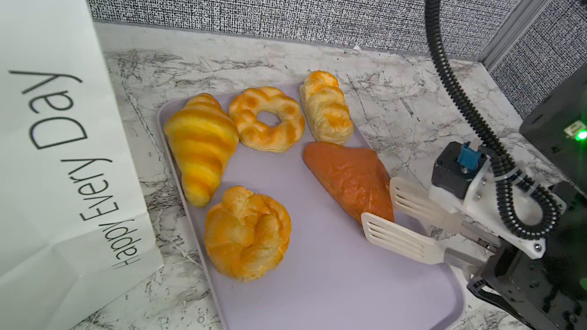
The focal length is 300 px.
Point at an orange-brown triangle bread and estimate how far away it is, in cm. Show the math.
Position in the image: (351, 173)
Edge pixels: (332, 196), (380, 160)
Size in pixels = sqrt((380 - 332)^2 + (196 - 160)^2) = 60 px
Actual size: about 7.7 cm
Depth = focal length * actual size / size in pixels = 300 * 7.7 / 60 = 38.5 cm
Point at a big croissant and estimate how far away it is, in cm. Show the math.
Position in the image: (201, 130)
Edge pixels: (175, 159), (238, 138)
Size in pixels = sqrt((238 - 175)^2 + (159 - 138)^2) = 66 px
Actual size: about 7.5 cm
Depth = focal length * actual size / size in pixels = 300 * 7.5 / 66 = 34.1 cm
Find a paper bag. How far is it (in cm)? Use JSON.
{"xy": [11, 235], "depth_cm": 15.8}
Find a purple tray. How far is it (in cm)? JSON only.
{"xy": [333, 320], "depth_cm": 31.7}
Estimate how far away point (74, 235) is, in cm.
19.0
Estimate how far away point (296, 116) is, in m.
0.42
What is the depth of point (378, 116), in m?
0.52
